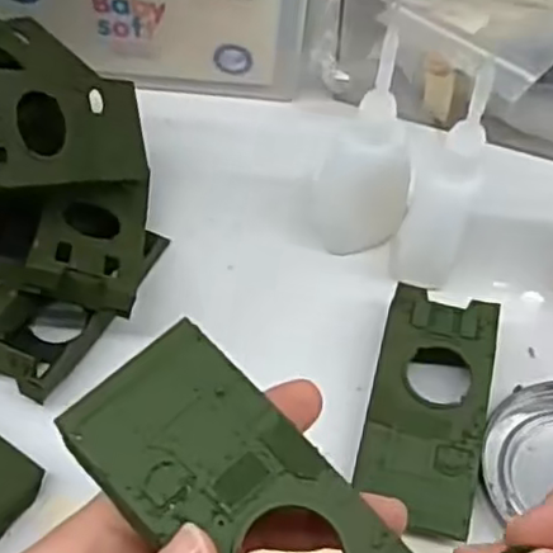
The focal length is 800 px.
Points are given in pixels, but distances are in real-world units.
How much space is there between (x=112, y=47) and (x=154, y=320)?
0.162 metres

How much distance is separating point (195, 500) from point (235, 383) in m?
0.033

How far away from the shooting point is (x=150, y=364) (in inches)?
8.12

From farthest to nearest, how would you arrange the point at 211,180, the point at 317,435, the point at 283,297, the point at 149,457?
1. the point at 211,180
2. the point at 283,297
3. the point at 317,435
4. the point at 149,457

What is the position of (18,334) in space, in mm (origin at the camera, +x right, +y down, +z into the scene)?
(-108, 24, 327)

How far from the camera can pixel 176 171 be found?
0.420 metres

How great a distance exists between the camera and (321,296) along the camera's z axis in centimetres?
37.1

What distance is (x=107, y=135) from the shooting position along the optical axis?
1.145 ft

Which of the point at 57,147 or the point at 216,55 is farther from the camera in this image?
the point at 216,55

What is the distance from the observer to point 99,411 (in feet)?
0.651

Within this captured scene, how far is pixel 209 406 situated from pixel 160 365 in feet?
0.056

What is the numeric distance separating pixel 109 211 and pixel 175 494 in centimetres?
19.1

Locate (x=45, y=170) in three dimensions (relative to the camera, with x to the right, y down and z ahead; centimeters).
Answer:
(-9.3, -4.2, 32.0)

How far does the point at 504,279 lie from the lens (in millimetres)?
383

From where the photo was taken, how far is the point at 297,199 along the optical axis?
41.1 cm

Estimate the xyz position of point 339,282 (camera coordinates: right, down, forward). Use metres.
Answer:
(0.029, 0.003, 0.377)

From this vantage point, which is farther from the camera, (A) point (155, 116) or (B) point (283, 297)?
(A) point (155, 116)

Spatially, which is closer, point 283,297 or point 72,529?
point 72,529

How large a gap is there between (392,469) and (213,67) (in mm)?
242

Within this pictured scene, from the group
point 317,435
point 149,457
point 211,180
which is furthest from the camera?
point 211,180

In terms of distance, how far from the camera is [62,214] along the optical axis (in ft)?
1.121

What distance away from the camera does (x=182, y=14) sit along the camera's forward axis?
41.4 cm
